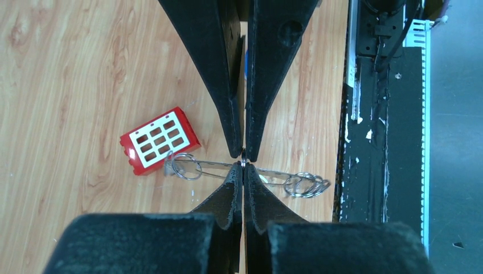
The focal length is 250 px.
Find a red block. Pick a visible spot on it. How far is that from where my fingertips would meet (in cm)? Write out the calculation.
Where the fingertips would meet: pixel (243, 168), depth ≈ 14.9 cm
Red block: pixel (166, 134), depth ≈ 35.1 cm
Ahead = object depth − fingertip depth = 35.1 − 14.9 = 20.2 cm
Right of the fingertips ≈ -11.2 cm
Down from the fingertips ≈ -2.4 cm
Total distance = √(ahead² + right² + down²) = √(20.2² + (-11.2)² + (-2.4)²) = 23.2 cm
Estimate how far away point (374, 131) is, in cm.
38.0
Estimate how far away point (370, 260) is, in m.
0.03
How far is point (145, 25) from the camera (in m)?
0.41
